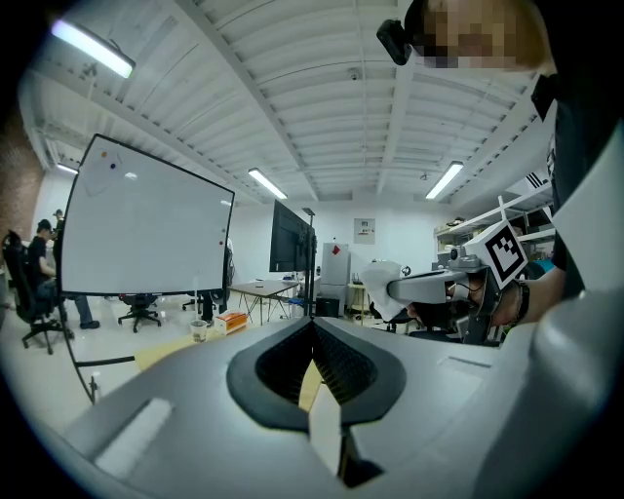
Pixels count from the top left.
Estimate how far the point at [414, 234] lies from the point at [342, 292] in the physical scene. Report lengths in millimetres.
I get 2056 mm.
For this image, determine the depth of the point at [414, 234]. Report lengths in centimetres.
The point at [414, 234] sits about 287.3 cm away.
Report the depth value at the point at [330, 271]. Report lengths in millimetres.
It's about 2898 mm away.
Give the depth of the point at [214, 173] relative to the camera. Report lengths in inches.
About 97.8 in.
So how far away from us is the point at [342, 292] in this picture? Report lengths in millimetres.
Depth: 2790 mm.
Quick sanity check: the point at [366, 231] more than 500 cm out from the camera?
No
